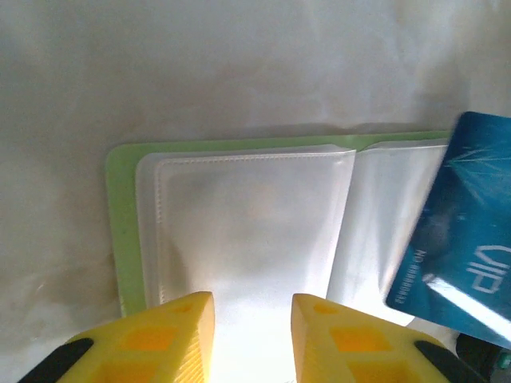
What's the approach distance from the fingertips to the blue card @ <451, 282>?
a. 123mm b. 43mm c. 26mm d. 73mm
c. 26mm
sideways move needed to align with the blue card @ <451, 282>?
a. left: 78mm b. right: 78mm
b. right: 78mm
